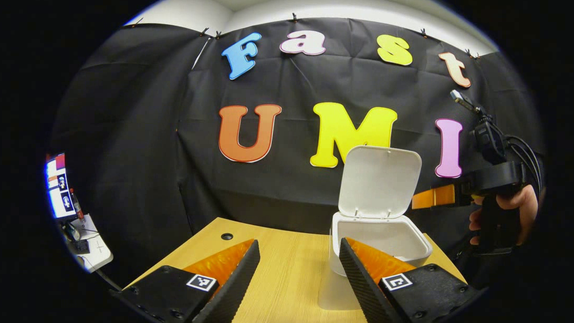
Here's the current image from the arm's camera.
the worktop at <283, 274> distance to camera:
0.390 metres
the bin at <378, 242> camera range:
0.339 metres
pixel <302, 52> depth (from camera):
0.623 metres
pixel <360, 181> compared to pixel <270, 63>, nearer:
pixel <360, 181>
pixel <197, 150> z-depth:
0.709 metres
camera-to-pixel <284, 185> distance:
0.664 metres
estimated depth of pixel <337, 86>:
0.604 metres
